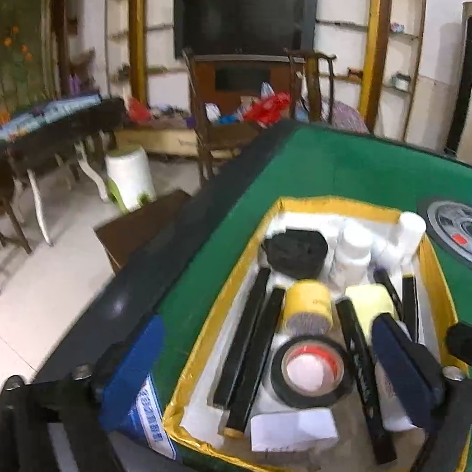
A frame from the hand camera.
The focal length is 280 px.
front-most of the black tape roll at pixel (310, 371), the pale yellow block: The black tape roll
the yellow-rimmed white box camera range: 219 mm
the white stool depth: 1605 mm
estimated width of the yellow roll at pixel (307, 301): 39 mm
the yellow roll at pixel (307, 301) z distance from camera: 211 mm
